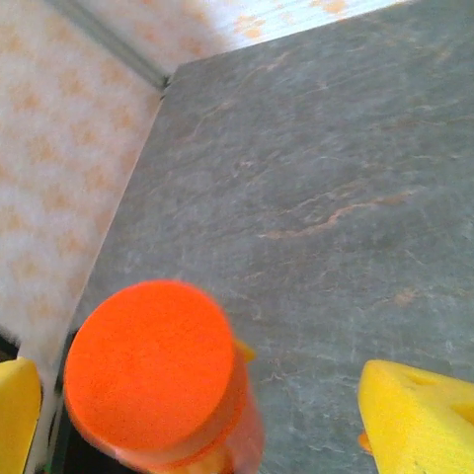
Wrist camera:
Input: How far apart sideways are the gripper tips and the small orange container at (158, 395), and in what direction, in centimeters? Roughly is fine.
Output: left by 1
